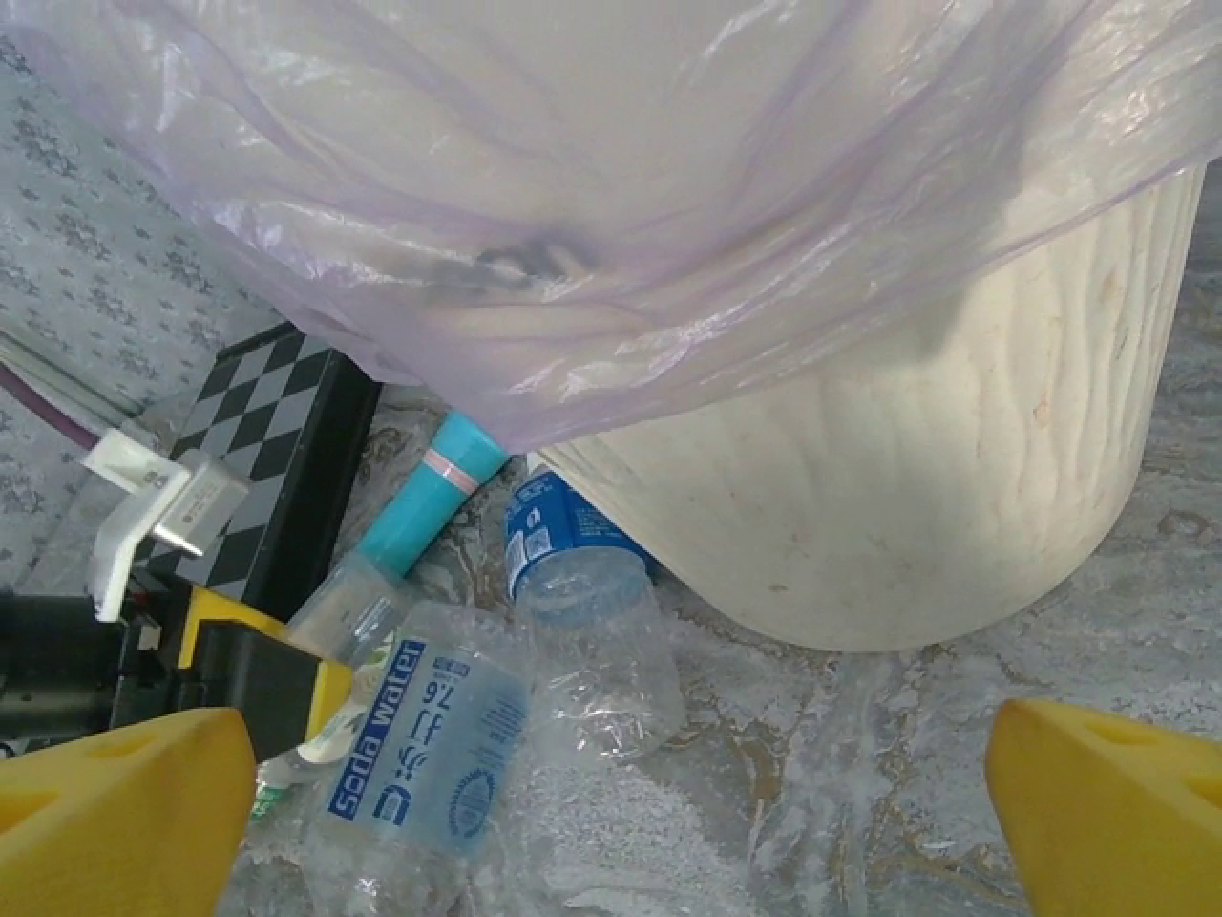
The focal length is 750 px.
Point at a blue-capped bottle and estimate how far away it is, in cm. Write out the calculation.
Pixel: (608, 698)
Endpoints: (522, 624), (658, 604)
Size in the image = sqrt((658 - 522)^2 + (624 - 604)^2) = 137 px
Physical size: about 6.1 cm
Distance from the camera = focal length * physical size / size in the image = 750 * 6.1 / 137 = 33.4 cm
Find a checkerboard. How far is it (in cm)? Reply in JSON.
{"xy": [281, 411], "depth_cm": 54.8}
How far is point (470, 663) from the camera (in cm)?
32.1
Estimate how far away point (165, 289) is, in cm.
67.5
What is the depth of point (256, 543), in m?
0.467
